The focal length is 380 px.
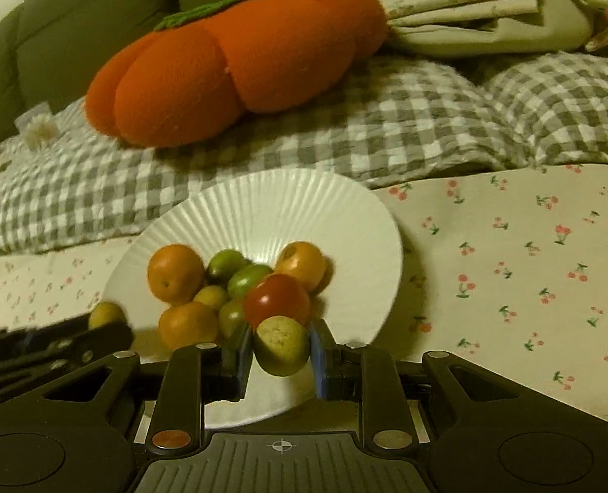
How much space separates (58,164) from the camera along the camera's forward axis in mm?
413

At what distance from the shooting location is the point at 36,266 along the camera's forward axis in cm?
38.3

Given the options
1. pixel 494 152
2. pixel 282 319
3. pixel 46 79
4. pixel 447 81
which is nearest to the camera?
pixel 282 319

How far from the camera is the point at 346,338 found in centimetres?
18.7

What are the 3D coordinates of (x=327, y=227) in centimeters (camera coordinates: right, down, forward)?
(1.6, -1.3, 26.5)

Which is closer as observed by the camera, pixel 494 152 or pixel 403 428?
pixel 403 428

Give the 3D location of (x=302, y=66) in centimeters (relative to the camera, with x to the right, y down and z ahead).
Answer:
(0.0, -15.1, 29.1)

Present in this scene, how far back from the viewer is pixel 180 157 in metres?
0.35

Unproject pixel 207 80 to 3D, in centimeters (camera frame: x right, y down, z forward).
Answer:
(-8.0, -14.1, 28.9)

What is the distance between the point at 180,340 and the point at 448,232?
0.644 feet

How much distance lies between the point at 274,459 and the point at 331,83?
1.043ft

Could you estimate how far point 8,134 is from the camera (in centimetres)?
86.1

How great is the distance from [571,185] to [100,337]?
33.3cm

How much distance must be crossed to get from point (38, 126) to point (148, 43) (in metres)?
0.35

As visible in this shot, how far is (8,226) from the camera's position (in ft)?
1.31

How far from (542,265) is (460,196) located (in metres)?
0.08

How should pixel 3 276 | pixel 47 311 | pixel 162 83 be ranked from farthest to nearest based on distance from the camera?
pixel 3 276
pixel 47 311
pixel 162 83

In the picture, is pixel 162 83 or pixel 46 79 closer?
pixel 162 83

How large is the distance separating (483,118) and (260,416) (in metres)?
0.30

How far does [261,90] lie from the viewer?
0.982 ft

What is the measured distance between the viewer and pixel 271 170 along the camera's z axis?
30.5 cm

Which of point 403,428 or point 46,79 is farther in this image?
point 46,79

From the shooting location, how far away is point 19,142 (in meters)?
0.76
